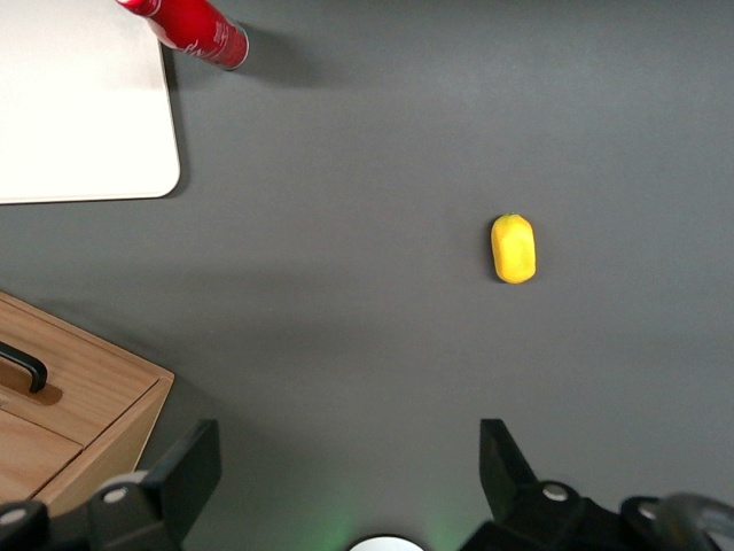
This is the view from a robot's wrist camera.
> left or right of the gripper, the small red-capped coke bottle?
left
> how much up/down does the arm need to go, in the gripper's frame, to face the small red-capped coke bottle straight on
(Unit: m)
up 0.233 meters
> What's the forward offset of the small red-capped coke bottle from the fingertips along the tool axis, in m?
~0.247 meters
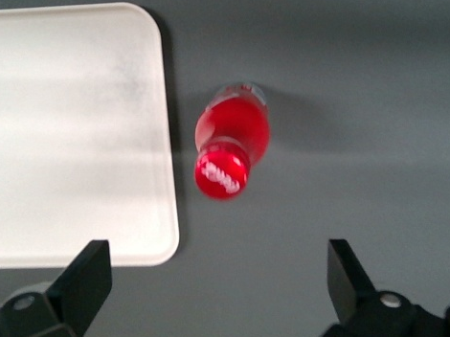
> how much up/down does the arm need to go, in the gripper's frame, to face the small red-capped coke bottle straight on
(Unit: m)
up 0.031 meters
> What's the forward offset of the small red-capped coke bottle from the fingertips along the tool axis, in m?
~0.029 meters
